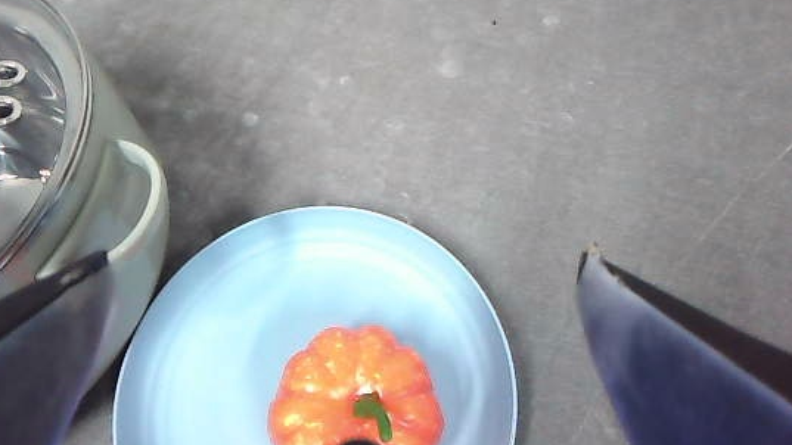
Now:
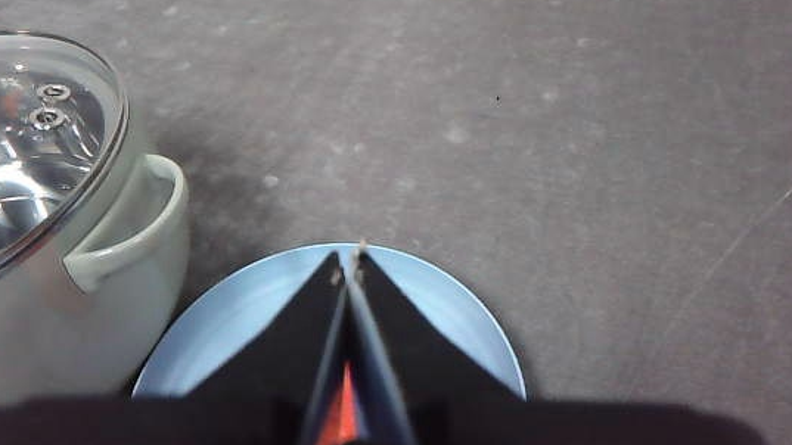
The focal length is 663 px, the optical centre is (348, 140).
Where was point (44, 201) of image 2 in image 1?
[8, 152]
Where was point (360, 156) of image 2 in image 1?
[346, 91]
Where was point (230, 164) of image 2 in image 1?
[206, 97]
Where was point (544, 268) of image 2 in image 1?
[536, 228]
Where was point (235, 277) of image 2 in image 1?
[220, 242]
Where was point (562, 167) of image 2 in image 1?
[559, 110]
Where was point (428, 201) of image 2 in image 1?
[418, 147]
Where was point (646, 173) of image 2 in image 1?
[646, 119]
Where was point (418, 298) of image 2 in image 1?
[408, 264]
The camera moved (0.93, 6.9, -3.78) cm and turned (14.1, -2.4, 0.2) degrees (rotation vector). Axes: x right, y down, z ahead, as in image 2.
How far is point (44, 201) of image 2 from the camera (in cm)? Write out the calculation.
Match in image 1: (8, 152)
Lens distortion: small
Without the rotation = (8, 152) rotated by (-14.1, 2.4, -0.2) degrees = (31, 319)
Shift in y = 319 - 201 = 118 px
Pixels from centre = 319 - 140 = 179 px
Depth = (focal length * move down - pixels from centre * move ahead) / shift = (663 * 6.9 - 179 * (-3.78)) / 118 = (4574.7 - (-676.62)) / 118 = 5251.32 / 118 = 44.5 cm
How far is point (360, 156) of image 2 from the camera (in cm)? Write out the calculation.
Match in image 1: (346, 91)
Lens distortion: small
Without the rotation = (346, 91) rotated by (-14.1, 2.4, -0.2) degrees = (374, 255)
Shift in y = 255 - 156 = 99 px
Pixels from centre = 255 - 140 = 115 px
Depth = (focal length * move down - pixels from centre * move ahead) / shift = (663 * 6.9 - 115 * (-3.78)) / 99 = (4574.7 - (-434.7)) / 99 = 5009.4 / 99 = 50.6 cm
